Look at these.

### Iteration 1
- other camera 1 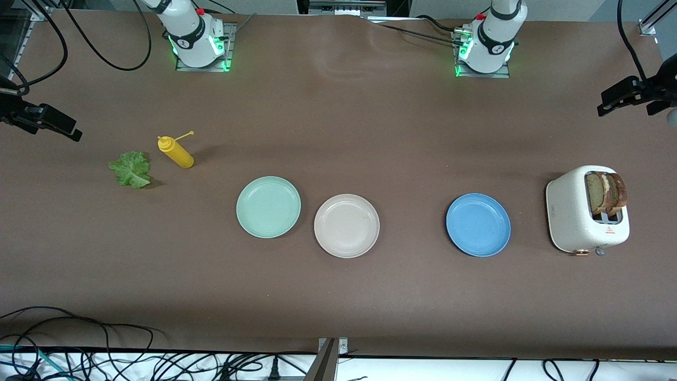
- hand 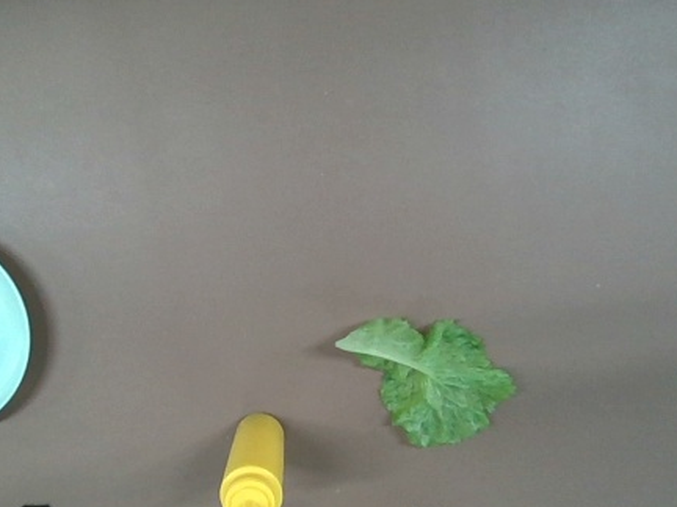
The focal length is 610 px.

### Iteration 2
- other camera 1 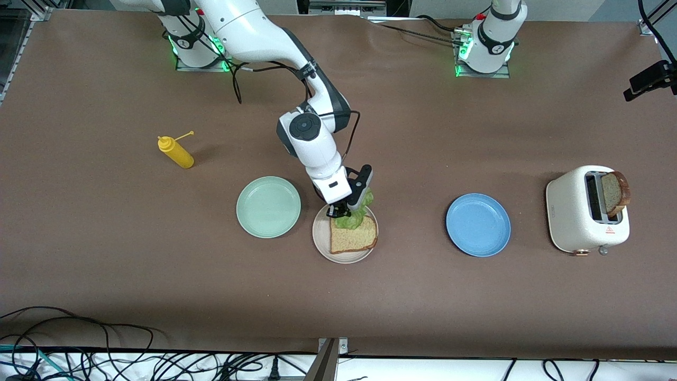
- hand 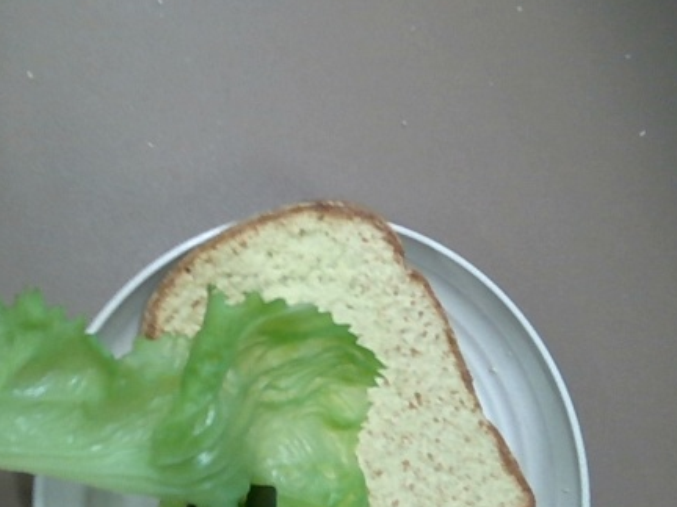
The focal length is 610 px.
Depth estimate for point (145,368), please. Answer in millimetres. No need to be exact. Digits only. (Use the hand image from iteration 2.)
129
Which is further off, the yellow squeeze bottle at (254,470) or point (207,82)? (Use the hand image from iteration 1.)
point (207,82)
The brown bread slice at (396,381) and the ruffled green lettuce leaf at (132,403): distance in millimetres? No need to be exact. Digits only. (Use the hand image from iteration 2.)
106
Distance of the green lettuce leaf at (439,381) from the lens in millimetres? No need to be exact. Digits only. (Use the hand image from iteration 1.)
564
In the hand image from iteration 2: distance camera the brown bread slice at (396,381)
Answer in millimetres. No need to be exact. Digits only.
210
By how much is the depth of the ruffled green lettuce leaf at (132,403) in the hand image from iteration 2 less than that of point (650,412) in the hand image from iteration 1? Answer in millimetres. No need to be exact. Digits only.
472
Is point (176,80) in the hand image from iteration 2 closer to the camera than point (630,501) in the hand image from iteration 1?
Yes.
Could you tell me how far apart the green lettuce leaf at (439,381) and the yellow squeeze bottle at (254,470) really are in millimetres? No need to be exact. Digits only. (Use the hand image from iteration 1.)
204
